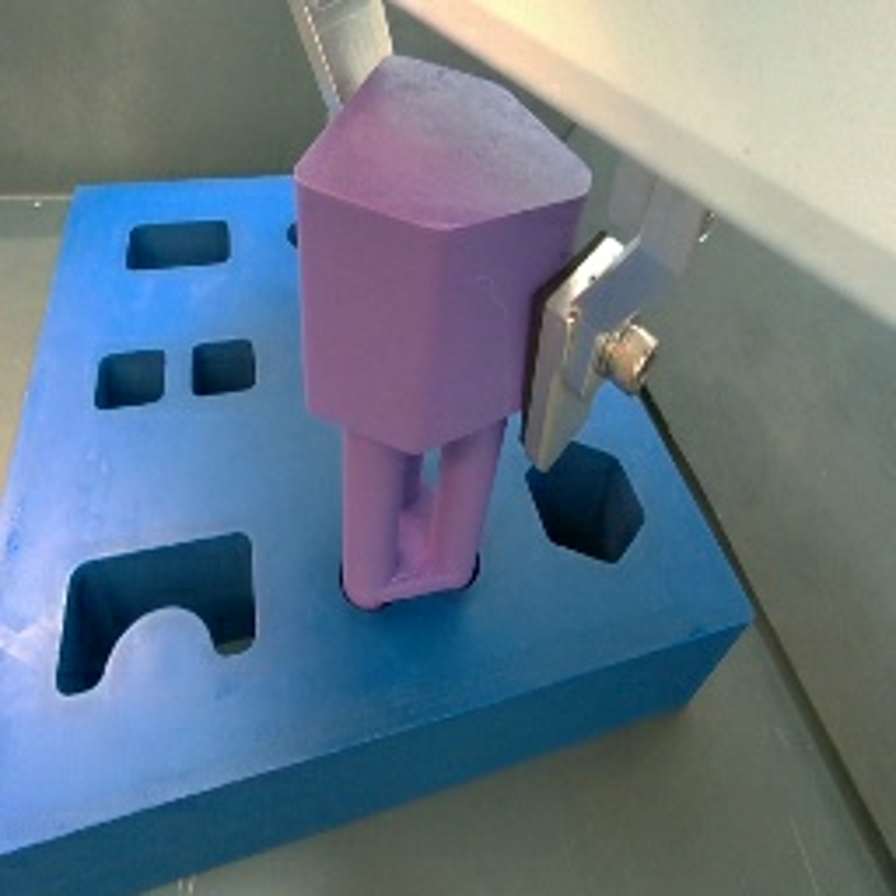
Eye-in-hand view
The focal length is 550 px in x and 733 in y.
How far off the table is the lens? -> 0.200 m
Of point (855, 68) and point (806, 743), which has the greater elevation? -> point (855, 68)
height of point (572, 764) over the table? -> 0.000 m
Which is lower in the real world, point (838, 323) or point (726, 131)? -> point (838, 323)
